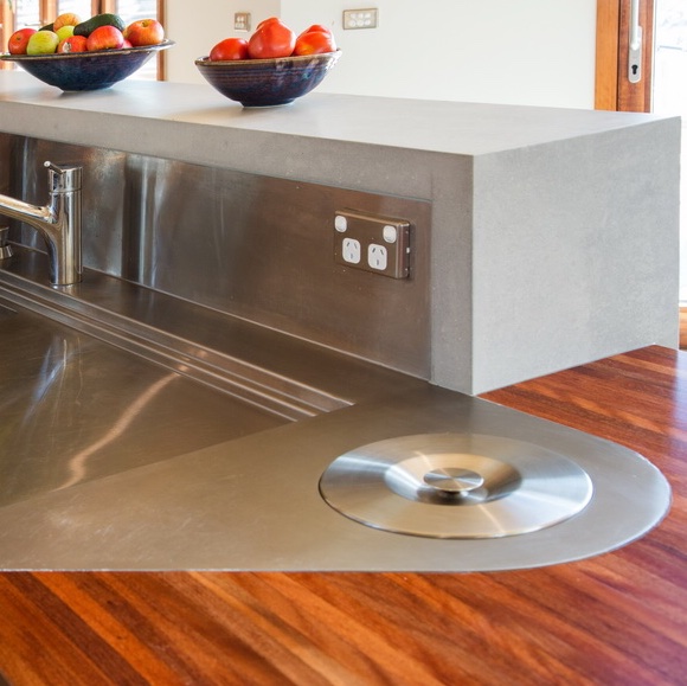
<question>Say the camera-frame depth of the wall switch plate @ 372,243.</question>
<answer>Approximately 2.28 metres</answer>
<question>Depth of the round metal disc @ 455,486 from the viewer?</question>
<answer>Approximately 1.93 metres</answer>
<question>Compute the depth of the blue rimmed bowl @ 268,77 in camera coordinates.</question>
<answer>Approximately 2.65 metres</answer>
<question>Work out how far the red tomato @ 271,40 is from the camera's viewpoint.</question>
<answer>Approximately 2.61 metres</answer>
